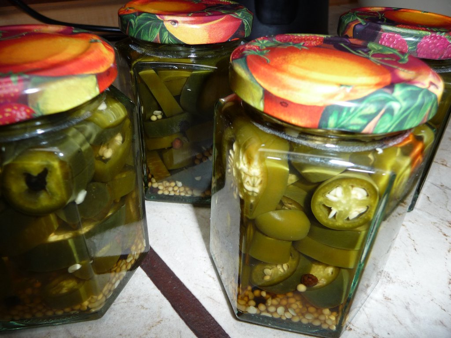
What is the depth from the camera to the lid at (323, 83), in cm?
11.4
